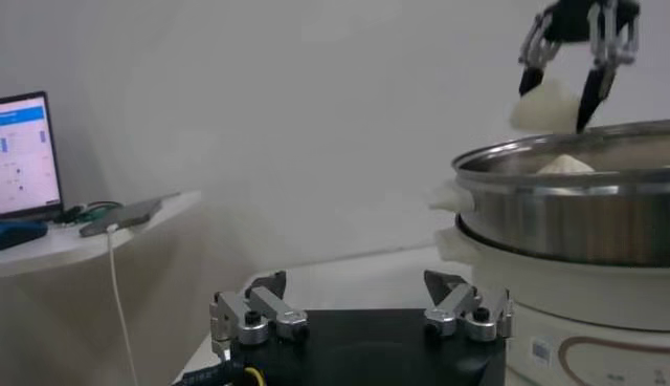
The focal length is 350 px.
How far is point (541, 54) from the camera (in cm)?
38.5
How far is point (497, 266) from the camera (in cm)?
33.4
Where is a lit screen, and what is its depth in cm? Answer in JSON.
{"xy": [23, 152], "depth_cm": 68.7}
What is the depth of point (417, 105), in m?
0.690
